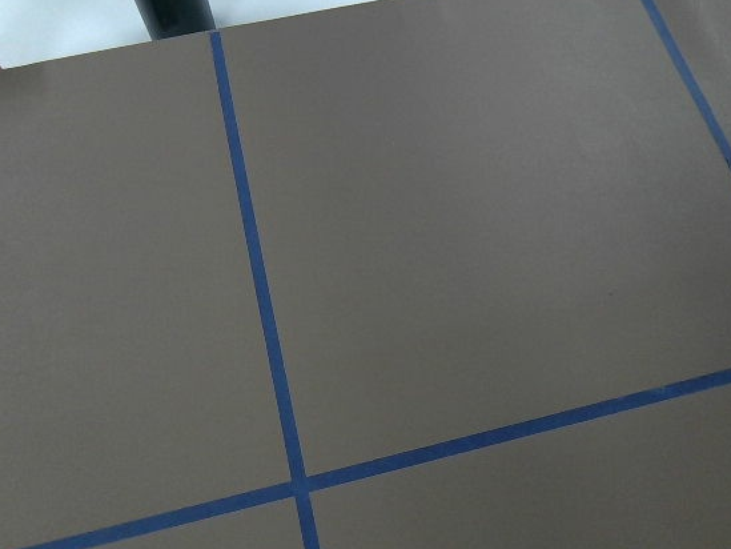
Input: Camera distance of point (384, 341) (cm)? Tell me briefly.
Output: In camera coordinates, point (384, 341) has a depth of 46.1 cm.
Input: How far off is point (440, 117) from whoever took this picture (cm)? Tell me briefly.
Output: Point (440, 117) is at a depth of 52.9 cm.
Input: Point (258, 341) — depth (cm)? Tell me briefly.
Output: The camera sees point (258, 341) at a depth of 46.0 cm.
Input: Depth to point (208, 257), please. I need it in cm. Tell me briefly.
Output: Point (208, 257) has a depth from the camera of 48.3 cm.
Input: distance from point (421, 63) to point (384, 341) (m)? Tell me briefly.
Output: distance from point (421, 63) to point (384, 341) is roughly 0.256 m
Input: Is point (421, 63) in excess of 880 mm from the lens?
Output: no
